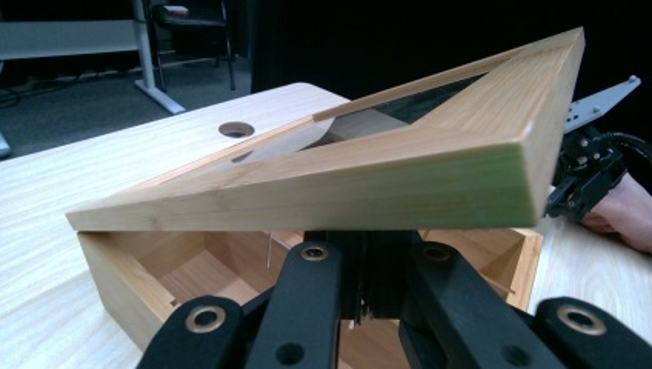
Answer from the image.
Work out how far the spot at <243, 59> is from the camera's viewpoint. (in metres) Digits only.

2.700

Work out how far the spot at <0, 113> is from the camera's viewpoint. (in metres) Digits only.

1.543

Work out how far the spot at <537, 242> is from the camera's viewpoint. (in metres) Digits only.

0.252

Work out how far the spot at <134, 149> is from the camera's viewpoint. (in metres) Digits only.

0.395

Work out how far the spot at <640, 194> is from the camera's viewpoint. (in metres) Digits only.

0.357

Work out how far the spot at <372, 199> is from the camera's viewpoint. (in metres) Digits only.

0.063

